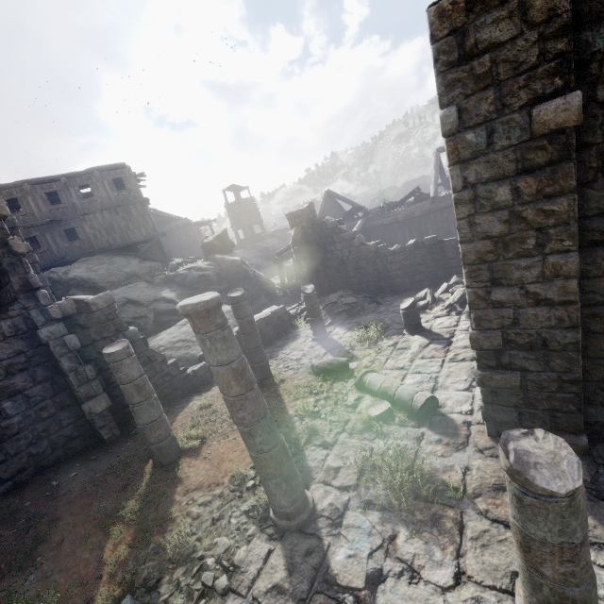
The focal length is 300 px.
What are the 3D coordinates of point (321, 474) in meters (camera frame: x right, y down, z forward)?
(0.37, 3.28, 5.76)

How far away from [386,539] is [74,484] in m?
6.64

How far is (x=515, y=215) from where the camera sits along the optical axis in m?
3.94

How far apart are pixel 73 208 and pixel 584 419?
29237 millimetres

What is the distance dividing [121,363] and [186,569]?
3.81 m

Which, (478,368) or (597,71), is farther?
(478,368)

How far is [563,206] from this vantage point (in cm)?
366

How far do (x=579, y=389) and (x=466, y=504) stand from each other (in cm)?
234

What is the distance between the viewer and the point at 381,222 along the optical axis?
20828 mm

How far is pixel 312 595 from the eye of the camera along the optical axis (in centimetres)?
392

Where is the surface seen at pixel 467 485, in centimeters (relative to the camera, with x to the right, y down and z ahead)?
(259, 287, 472)

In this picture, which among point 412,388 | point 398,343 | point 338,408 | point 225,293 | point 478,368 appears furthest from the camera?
point 225,293

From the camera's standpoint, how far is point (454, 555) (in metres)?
3.89

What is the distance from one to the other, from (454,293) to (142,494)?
36.2 feet

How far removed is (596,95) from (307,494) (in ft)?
22.2

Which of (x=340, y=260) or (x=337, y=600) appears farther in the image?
(x=340, y=260)

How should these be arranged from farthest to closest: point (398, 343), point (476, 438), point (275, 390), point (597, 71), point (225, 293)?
point (225, 293)
point (398, 343)
point (275, 390)
point (476, 438)
point (597, 71)

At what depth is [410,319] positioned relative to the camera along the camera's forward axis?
33.6 ft

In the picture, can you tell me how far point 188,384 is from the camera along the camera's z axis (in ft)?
34.1

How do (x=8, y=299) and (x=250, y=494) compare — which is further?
(x=8, y=299)

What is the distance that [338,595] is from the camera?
12.6ft

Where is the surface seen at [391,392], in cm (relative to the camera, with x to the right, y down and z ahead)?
(207, 209, 702)

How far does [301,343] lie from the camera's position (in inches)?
502
